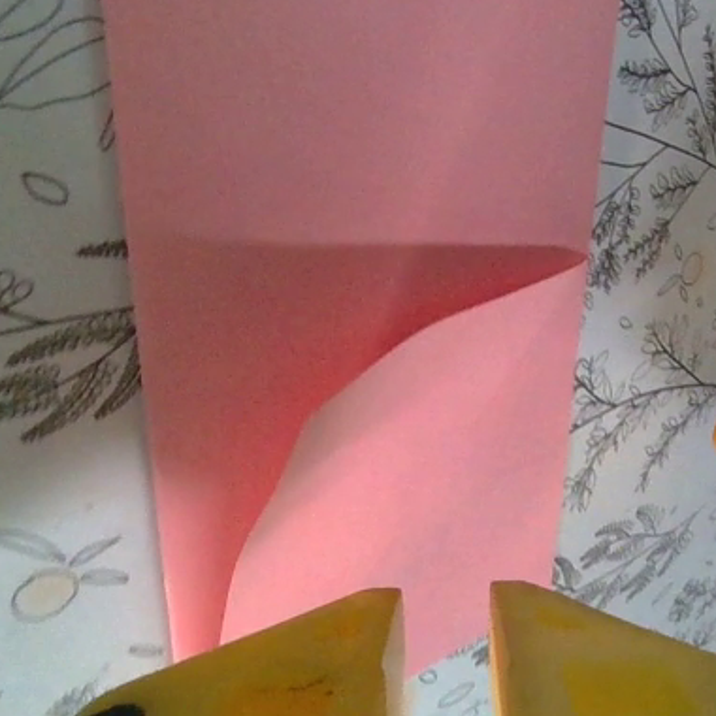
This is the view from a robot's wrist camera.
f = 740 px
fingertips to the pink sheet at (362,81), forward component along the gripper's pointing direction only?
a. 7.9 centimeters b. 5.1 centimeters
b. 5.1 centimeters
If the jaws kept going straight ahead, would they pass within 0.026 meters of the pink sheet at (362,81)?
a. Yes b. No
b. No
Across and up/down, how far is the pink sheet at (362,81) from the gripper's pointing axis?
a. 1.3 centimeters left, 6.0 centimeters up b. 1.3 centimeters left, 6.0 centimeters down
a. 1.3 centimeters left, 6.0 centimeters up
